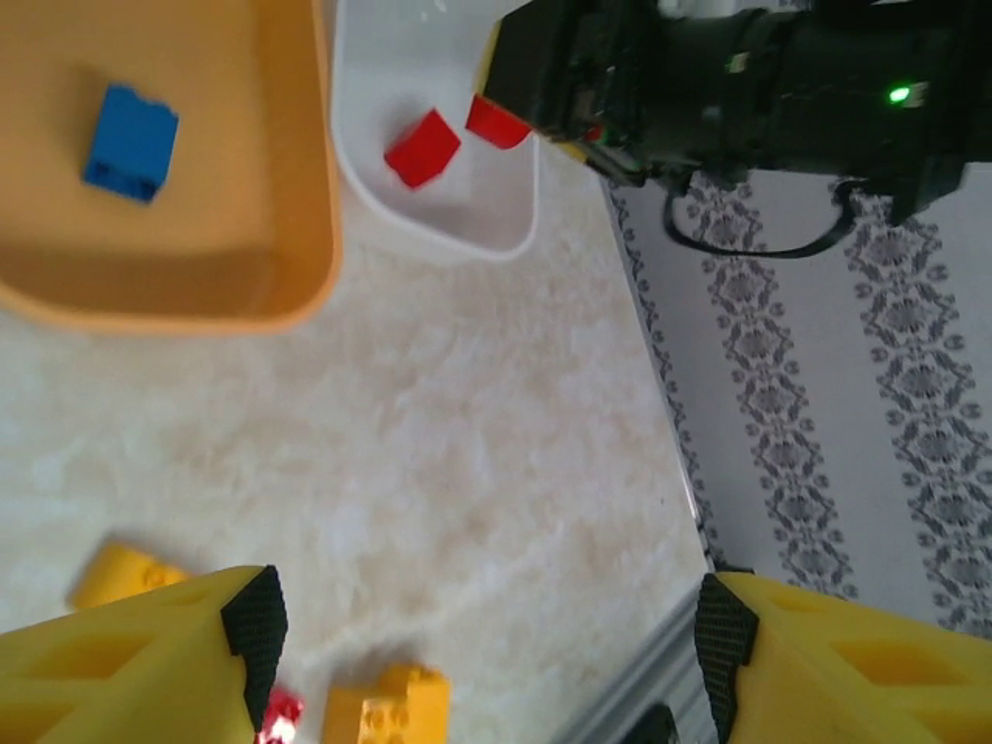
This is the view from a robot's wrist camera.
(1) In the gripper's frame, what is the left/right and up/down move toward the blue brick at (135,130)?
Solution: Left: 16.8 cm and up: 5.1 cm.
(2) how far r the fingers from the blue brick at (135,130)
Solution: 29.5 cm.
